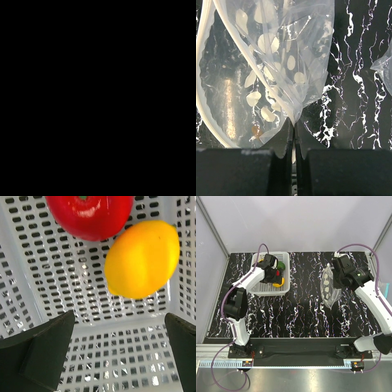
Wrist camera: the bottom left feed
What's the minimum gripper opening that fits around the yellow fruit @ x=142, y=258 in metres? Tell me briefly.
Something like 0.068 metres.

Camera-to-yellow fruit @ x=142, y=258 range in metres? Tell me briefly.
It's roughly 0.141 metres from the lens.

